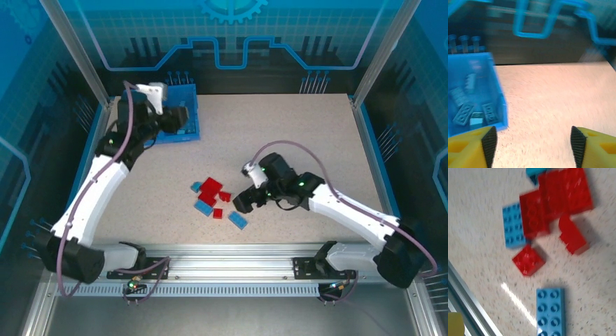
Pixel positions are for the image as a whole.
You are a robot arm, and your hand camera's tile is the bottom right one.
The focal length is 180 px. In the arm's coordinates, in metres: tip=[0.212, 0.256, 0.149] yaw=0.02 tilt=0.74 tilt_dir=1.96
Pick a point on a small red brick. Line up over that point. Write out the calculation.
Small red brick: at (529, 260)
Spot straight below the gripper: (583, 305)
Offset right in the image: about -0.063 m
Offset up in the image: about 0.058 m
Image right, in the arm's axes = (cos(yaw), sin(yaw)) = (cos(0.02), sin(0.02)) = (1.000, 0.020)
Image up, in the arm's axes = (-sin(yaw), cos(yaw)) = (-0.020, 1.000)
Move = offset right * image right + offset up * image up = -0.063 * (1.000, 0.020) + 0.058 * (-0.020, 1.000) = (-0.064, 0.057) m
New position = tip + move = (0.212, 0.256) + (-0.064, 0.057) = (0.148, 0.313) m
Length of the move = sqrt((-0.064)^2 + 0.057^2) = 0.086 m
Already lined up (within 0.02 m)? 0.086 >= 0.02, so no
